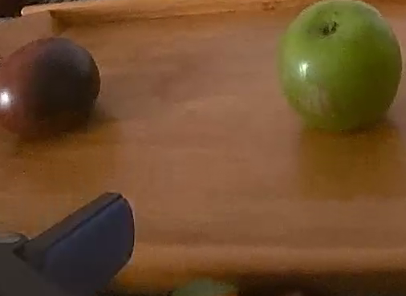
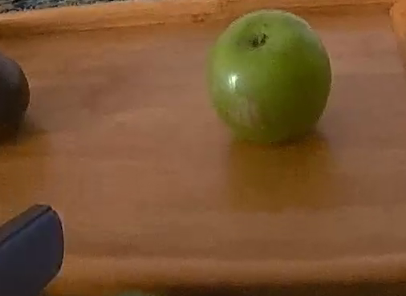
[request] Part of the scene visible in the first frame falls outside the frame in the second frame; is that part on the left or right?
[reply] left
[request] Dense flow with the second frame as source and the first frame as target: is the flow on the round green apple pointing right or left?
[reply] right
